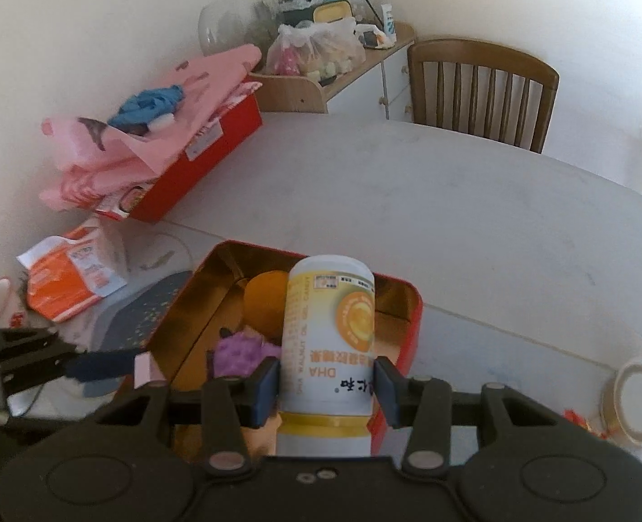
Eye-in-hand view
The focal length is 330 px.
**Question:** Locate a yellow-and-white cylindrical supplement bottle and estimate the distance from the camera (inches).
**Answer:** (327, 338), 5.0 in

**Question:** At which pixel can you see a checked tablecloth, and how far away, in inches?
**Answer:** Not found

